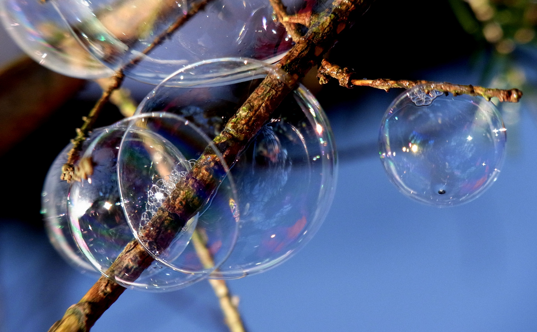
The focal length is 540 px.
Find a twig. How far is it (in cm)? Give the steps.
Location: (406, 83)
Endpoints: (317, 73), (520, 96)
Apparent size = sqrt((520 - 317)^2 + (96 - 73)^2) = 204 px
Actual size: about 4.7 cm
Distance from the camera = focal length * actual size / apparent size = 540 * 4.7 / 204 = 12.4 cm
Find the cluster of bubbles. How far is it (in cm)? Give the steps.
Location: (167, 159)
Endpoints: (49, 228), (333, 142)
Apparent size = sqrt((333 - 49)^2 + (228 - 142)^2) = 297 px
Actual size: about 7.7 cm
Distance from the camera = focal length * actual size / apparent size = 540 * 7.7 / 297 = 14.0 cm
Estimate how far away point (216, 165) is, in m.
0.121
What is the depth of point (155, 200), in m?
0.127
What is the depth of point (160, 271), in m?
0.147
